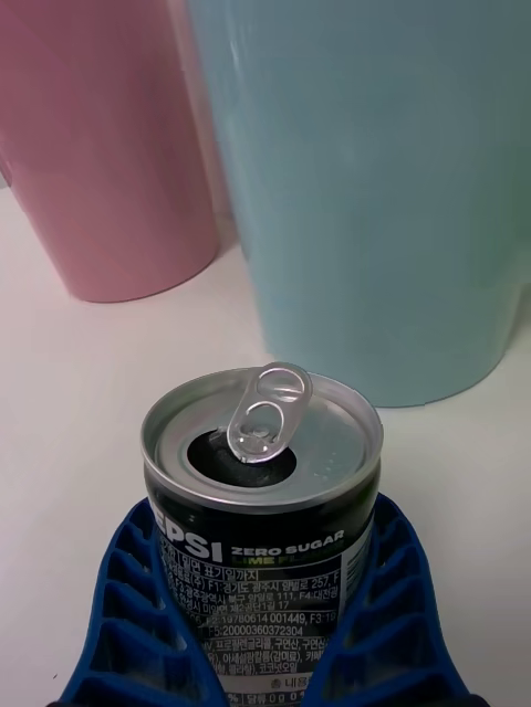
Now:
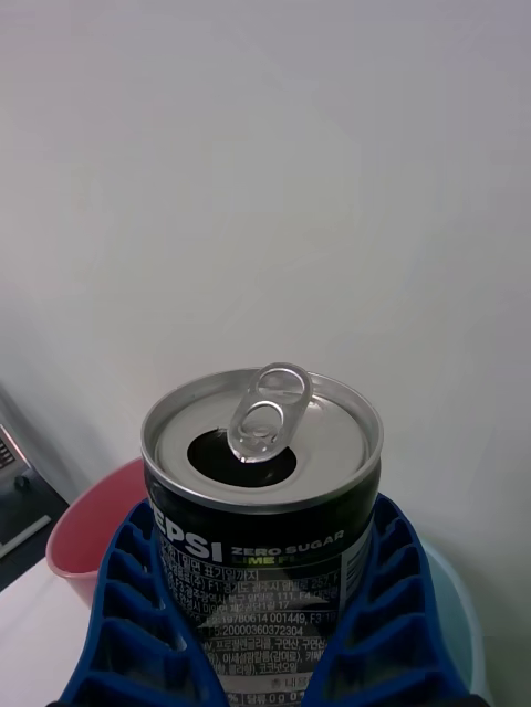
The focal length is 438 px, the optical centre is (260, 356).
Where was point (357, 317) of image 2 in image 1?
out of view
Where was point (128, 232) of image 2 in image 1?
out of view
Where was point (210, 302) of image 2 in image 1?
out of view
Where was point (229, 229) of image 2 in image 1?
out of view
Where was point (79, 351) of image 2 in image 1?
out of view
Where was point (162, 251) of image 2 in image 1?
out of view
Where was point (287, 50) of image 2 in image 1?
out of view
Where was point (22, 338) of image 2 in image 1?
out of view
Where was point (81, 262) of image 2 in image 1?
out of view
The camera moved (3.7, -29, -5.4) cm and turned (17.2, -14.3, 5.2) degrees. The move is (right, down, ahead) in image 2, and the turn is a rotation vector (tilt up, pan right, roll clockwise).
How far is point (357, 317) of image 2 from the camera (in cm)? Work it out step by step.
Match in image 1: out of view, so can't triangulate
Depth by eye ~ 23.1 cm
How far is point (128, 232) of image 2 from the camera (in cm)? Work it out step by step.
Match in image 1: out of view, so can't triangulate
Depth by eye ~ 35.2 cm
